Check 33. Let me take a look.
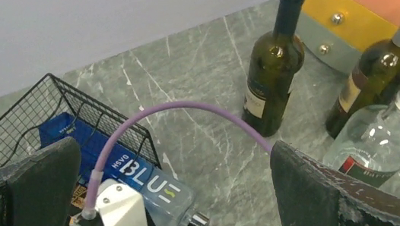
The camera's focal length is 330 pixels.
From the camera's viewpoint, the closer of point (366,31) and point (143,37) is point (366,31).
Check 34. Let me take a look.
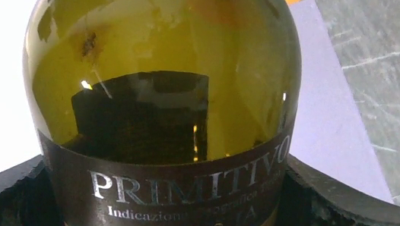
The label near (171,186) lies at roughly 6.7 centimeters from the camera.
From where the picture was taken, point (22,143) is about 58.9 centimeters away.
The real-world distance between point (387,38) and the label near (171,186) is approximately 51.5 centimeters.
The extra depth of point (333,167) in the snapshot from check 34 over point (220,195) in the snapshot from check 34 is 51.3 centimeters.
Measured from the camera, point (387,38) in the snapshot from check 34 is 48.2 centimeters away.
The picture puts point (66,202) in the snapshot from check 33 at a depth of 12.9 centimeters.
